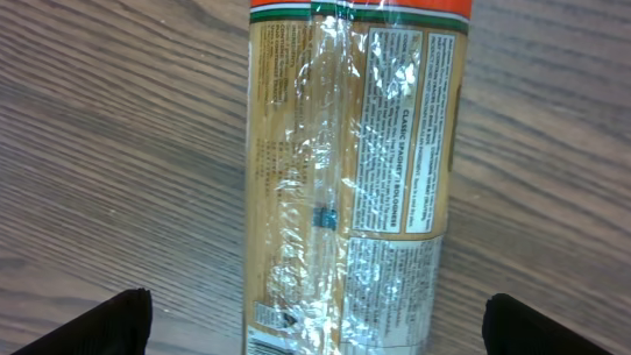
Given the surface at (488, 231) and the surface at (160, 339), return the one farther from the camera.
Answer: The surface at (160, 339)
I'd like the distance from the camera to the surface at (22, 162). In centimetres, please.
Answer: 19.4 centimetres
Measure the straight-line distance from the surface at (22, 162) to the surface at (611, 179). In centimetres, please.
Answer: 28.3 centimetres
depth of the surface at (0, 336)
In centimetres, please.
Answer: 22.0 centimetres
